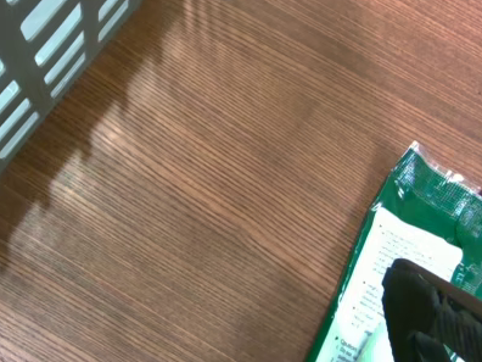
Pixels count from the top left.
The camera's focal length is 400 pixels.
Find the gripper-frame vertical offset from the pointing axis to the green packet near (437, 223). Down by 72 millimeters.
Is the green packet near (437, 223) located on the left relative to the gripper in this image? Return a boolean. False
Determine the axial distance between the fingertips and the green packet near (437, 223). 118 millimeters.
